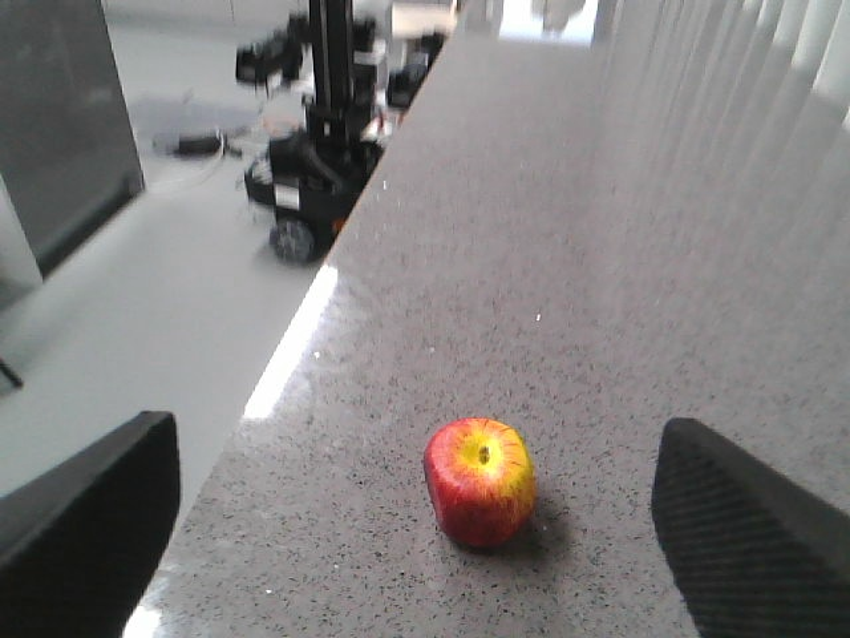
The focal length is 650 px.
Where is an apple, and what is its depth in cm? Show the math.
Pixel: (480, 468)
Opposite edges: (466, 419), (497, 544)
Size in the image = sqrt((497 - 466)**2 + (544 - 419)**2) = 129 px
Physical size ~ 7.7 cm
Depth = focal length * physical size / size in the image = 650 * 7.7 / 129 = 38.8 cm
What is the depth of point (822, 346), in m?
0.591
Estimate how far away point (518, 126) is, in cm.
97.3
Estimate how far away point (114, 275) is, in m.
2.041
